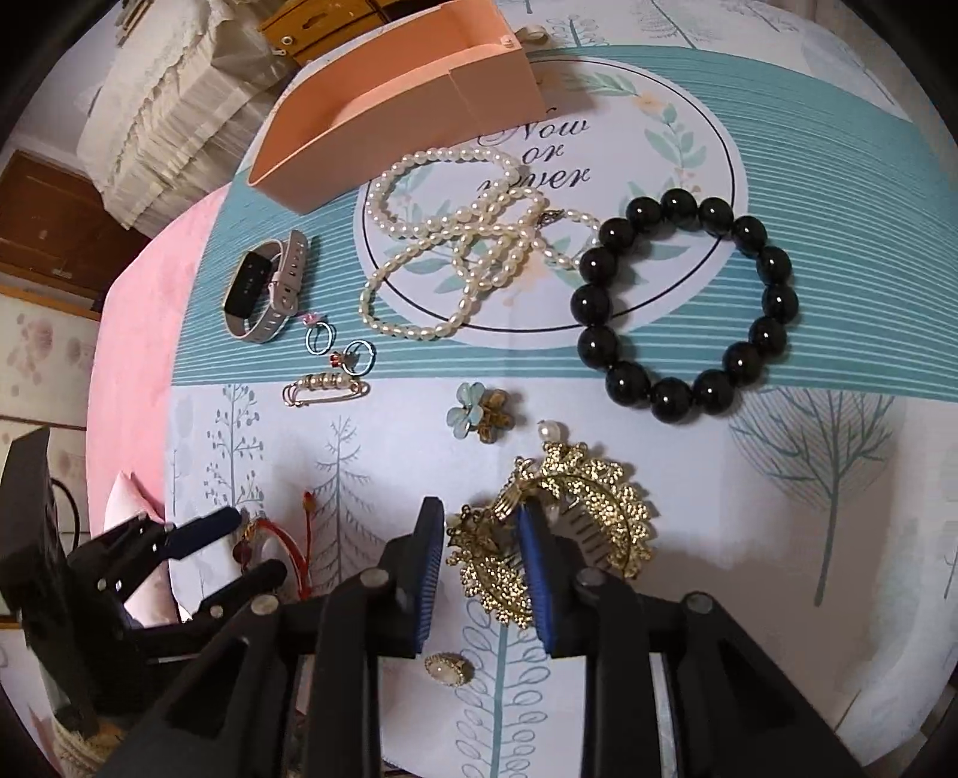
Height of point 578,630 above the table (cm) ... 6
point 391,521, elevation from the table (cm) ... 0
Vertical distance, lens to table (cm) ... 13
